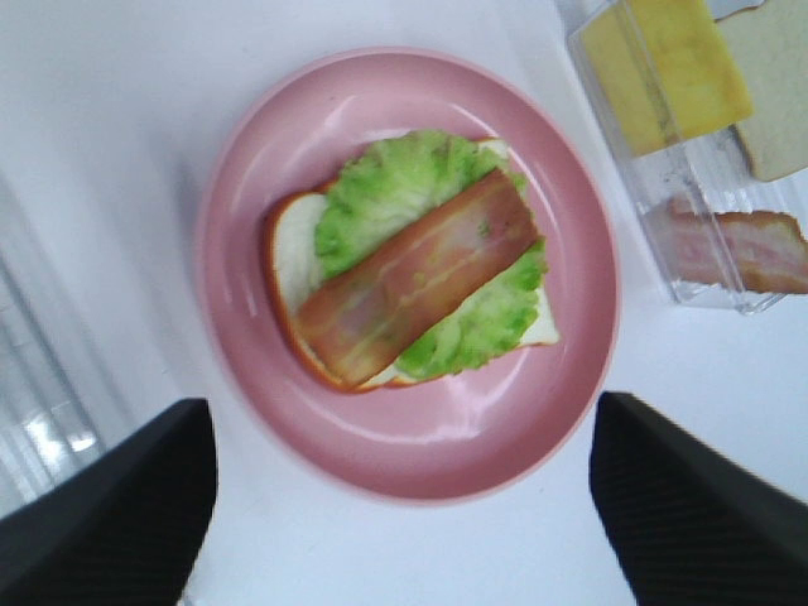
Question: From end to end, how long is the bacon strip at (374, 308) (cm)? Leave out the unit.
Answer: 12.2

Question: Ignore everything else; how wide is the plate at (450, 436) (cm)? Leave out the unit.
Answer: 19.6

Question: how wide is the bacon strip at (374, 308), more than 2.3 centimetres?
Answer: yep

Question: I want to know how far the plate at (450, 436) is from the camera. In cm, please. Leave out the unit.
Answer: 30.4

